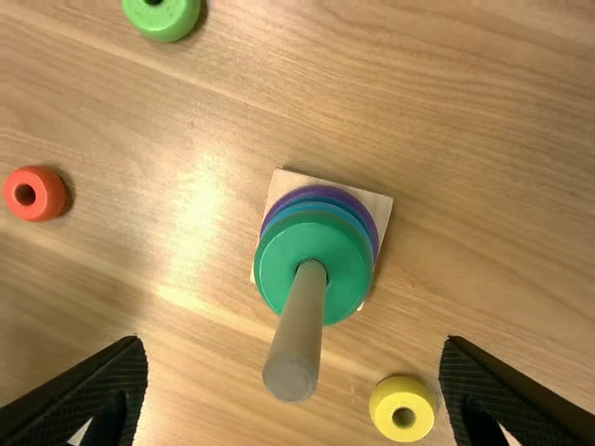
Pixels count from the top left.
Give me the depth of pixel <304, 253>.
16.9 centimetres

Distance of pixel <75, 401> from the lens?
6.6 centimetres

How far from pixel <521, 257> is the peg at pixel <299, 345>?
22.8 centimetres

Pixel <304, 253> and pixel <254, 228>: distance?
11.1 centimetres

Could you estimate how far the peg at pixel <299, 345> is from the camera?
9.4 centimetres

what is distance between pixel <75, 401> and pixel <447, 369>
8.3 centimetres

